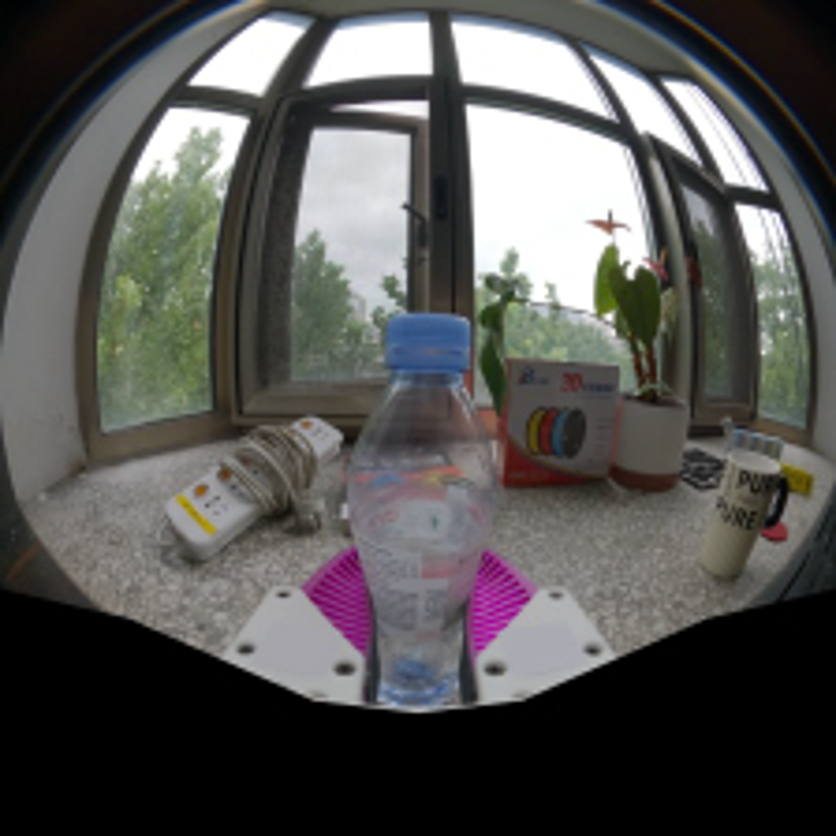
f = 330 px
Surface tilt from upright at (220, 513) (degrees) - 58°
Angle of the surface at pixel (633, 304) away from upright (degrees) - 23°
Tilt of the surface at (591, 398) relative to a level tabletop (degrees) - 89°
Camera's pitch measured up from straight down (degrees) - 79°
